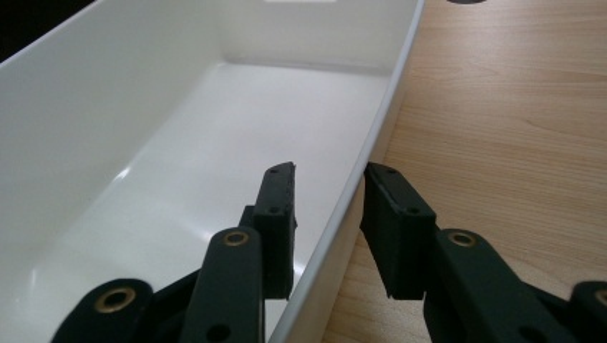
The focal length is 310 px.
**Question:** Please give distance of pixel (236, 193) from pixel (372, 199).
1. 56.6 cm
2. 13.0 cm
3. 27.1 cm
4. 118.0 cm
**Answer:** 2. 13.0 cm

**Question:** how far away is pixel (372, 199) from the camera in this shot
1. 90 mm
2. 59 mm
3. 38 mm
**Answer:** 1. 90 mm

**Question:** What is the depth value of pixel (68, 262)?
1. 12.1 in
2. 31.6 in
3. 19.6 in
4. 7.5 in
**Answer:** 4. 7.5 in

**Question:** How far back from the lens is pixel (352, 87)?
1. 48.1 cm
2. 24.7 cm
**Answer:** 2. 24.7 cm

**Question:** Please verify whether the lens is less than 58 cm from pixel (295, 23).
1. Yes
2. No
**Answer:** 1. Yes

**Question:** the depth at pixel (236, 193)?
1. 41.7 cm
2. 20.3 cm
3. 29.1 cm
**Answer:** 2. 20.3 cm

